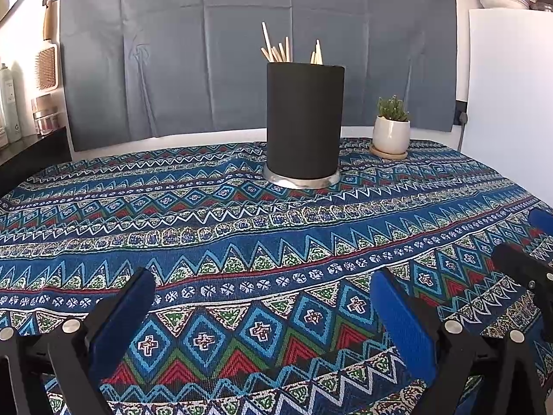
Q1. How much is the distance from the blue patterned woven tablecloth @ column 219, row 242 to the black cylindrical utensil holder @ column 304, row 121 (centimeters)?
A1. about 18.2 cm

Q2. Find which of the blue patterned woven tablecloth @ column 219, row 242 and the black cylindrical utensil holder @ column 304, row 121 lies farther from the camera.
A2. the black cylindrical utensil holder

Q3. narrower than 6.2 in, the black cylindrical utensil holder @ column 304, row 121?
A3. yep

